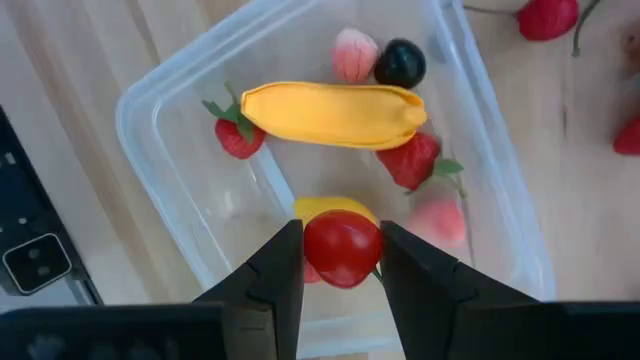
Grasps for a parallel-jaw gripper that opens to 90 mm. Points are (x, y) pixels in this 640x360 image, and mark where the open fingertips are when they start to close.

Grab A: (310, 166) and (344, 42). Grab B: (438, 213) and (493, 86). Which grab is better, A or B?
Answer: A

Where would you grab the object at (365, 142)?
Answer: [[314, 151], [323, 61]]

